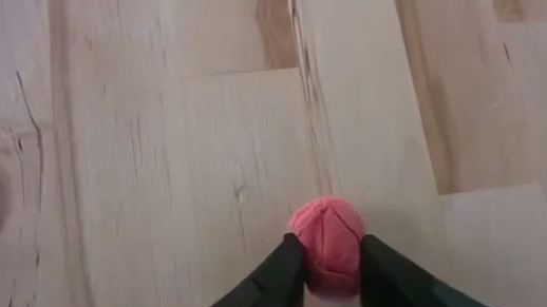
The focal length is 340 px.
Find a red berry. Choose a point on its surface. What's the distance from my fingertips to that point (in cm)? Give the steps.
Where the fingertips would meet: pixel (337, 252), depth ≈ 11.0 cm
Red berry: pixel (326, 245), depth ≈ 9.7 cm
Forward = object depth − fingertip depth = 9.7 − 11.0 = -1.3 cm
Right of the fingertips ≈ -0.4 cm
Down from the fingertips ≈ -0.4 cm
Total distance = √(forward² + right² + down²) = √((-1.3)² + (-0.4)² + (-0.4)²) = 1.4 cm
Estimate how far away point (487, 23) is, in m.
0.146
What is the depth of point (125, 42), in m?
0.125
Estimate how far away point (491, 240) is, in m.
0.126
